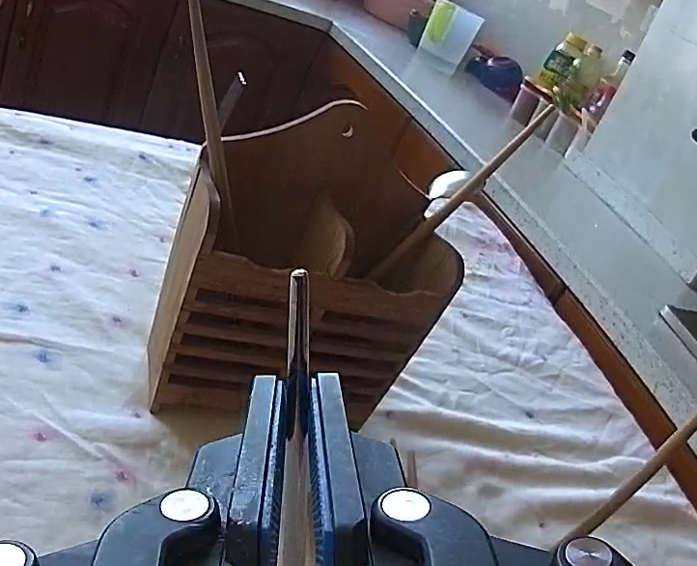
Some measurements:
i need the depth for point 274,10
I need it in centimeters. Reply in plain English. In this image, the depth of point 274,10 is roughly 124.6 centimeters.
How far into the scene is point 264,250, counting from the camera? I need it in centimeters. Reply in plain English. Relative to the camera, point 264,250 sits at a depth of 33.5 centimeters.
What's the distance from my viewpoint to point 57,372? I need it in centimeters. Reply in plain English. The camera is separated from point 57,372 by 31.3 centimeters.
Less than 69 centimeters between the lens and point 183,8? no
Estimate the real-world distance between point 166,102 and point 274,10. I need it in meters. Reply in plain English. A string stretched from point 166,102 to point 274,10 would measure 0.333 meters.
